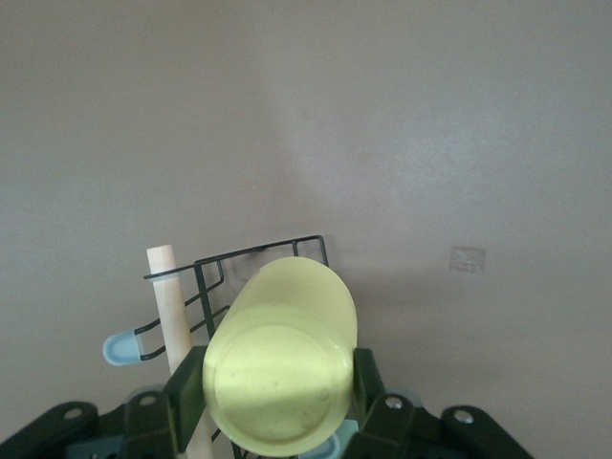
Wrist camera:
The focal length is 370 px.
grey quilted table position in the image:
grey quilted table not visible
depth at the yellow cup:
12.9 cm
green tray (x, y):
green tray not visible
